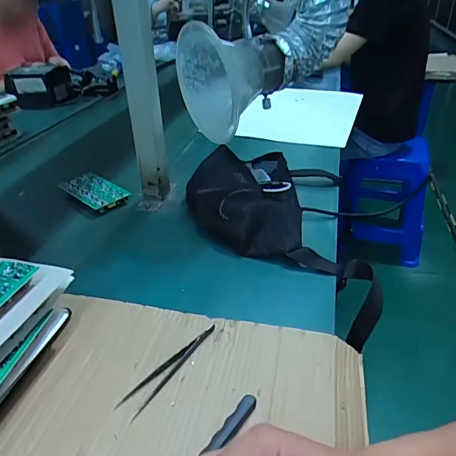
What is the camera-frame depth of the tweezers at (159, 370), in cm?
41.6
